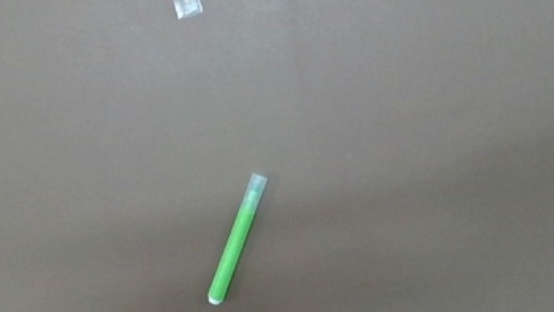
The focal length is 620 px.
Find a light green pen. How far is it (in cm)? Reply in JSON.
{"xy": [236, 241], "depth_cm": 56.7}
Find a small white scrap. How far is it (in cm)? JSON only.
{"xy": [189, 0], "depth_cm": 55.3}
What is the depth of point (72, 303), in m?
0.591
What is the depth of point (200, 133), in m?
0.567
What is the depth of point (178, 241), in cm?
57.9
